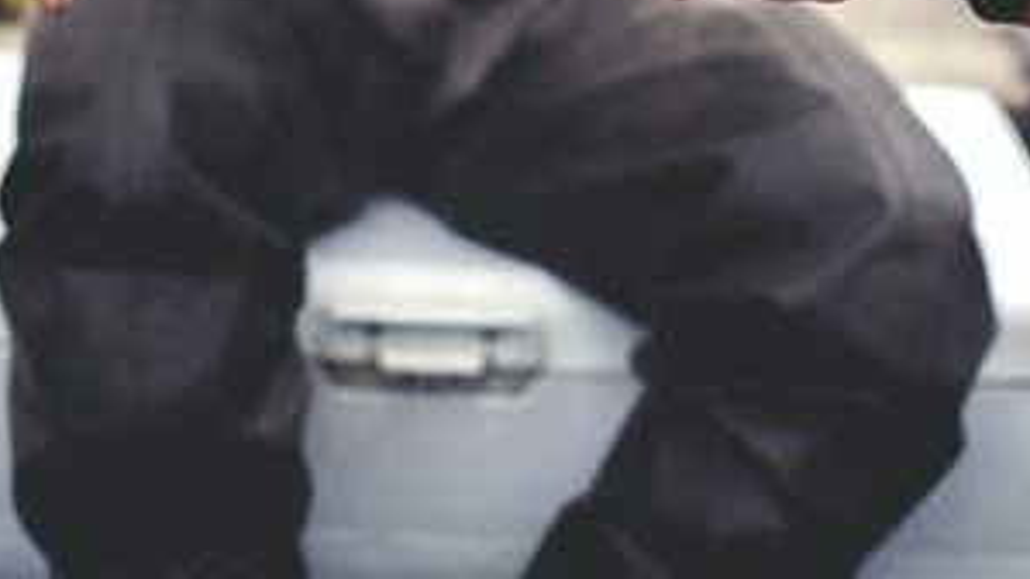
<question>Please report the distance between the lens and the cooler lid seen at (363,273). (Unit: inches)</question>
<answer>Somewhere near 57.7 in.</answer>
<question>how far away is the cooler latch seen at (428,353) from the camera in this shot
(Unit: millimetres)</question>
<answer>Close to 1461 mm.</answer>
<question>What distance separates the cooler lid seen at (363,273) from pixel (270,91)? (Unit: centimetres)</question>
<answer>Somewhere around 11.4 cm.</answer>
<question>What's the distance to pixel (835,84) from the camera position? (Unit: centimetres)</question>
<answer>It's roughly 142.8 cm from the lens.</answer>
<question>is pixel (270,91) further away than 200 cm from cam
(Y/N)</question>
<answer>N</answer>
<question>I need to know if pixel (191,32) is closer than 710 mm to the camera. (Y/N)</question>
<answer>N</answer>
